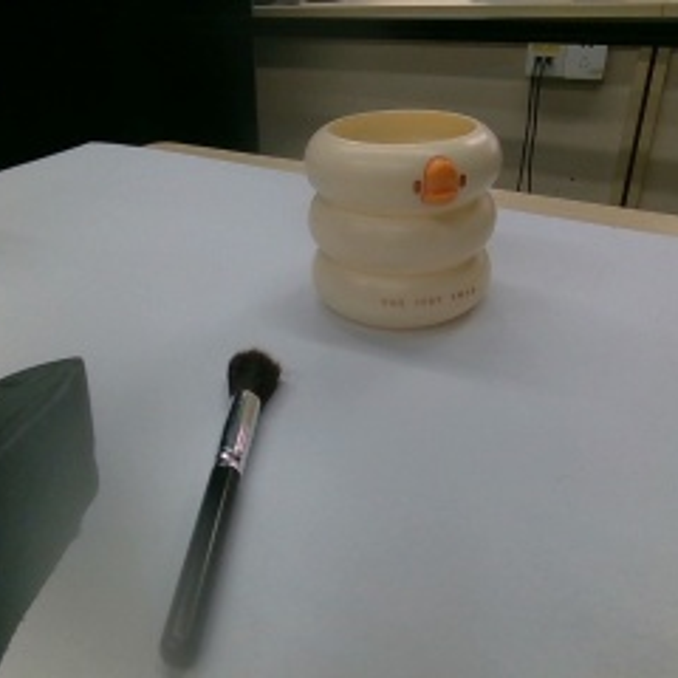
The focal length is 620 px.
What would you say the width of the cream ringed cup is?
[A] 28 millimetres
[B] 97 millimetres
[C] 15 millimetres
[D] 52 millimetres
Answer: B
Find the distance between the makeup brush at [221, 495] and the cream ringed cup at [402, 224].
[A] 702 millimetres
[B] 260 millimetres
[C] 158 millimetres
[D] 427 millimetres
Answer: C
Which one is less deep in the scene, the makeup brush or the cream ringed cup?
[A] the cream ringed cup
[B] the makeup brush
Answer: B
